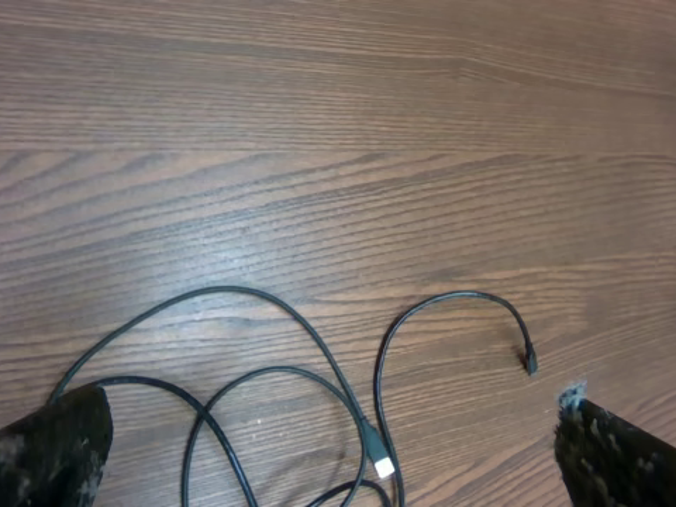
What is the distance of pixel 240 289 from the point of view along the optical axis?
0.34 meters

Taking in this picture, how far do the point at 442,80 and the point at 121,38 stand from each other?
289mm

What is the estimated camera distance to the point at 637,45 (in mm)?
598

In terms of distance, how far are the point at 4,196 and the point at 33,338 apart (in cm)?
9.3

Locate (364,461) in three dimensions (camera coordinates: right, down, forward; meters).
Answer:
(0.020, 0.163, 0.357)

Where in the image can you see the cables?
(272, 371)

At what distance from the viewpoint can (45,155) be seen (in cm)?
30.5

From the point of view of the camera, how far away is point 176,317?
1.061 feet

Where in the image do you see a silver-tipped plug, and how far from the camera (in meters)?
(380, 466), 0.364 meters

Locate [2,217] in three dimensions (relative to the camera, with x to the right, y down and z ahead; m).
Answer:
(-0.214, -0.023, 0.291)

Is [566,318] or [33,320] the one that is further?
[566,318]

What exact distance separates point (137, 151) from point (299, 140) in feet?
0.41

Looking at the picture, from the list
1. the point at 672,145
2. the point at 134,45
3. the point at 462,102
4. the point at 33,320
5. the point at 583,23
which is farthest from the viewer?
the point at 672,145

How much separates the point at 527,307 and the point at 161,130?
37.0cm

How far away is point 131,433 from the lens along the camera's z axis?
0.30 m

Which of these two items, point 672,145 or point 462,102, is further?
point 672,145

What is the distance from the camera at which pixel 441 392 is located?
401 mm

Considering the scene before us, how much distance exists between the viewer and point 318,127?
1.282 ft

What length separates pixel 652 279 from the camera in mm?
540
